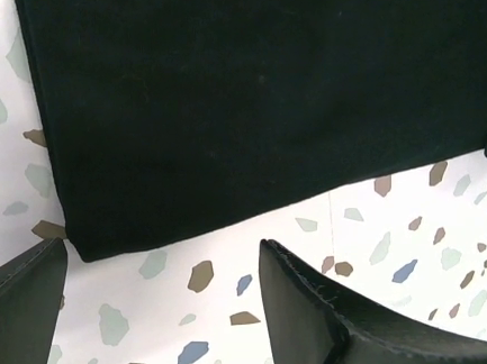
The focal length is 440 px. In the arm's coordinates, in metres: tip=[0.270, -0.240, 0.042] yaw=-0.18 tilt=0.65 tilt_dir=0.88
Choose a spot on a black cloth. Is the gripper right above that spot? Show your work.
Black cloth: at (241, 60)
Where the gripper would land: (136, 214)
Offset right in the picture ≈ 0.044 m
Offset up in the picture ≈ 0.061 m
Picture right, in the arm's axes = (cos(yaw), sin(yaw)) = (cos(-0.18), sin(-0.18)) = (0.984, -0.179)
Picture up, in the arm's axes = (-sin(yaw), cos(yaw)) = (0.179, 0.984)
Move = offset right × picture right + offset up × picture up = 0.044 × (0.984, -0.179) + 0.061 × (0.179, 0.984) = (0.054, 0.052) m
New position = tip + move = (0.270, -0.240) + (0.054, 0.052) = (0.324, -0.188) m
Length of the move = √(0.054² + 0.052²) = 0.075 m
Lined up (within 0.02 m)? 0.075 ≥ 0.02, so no
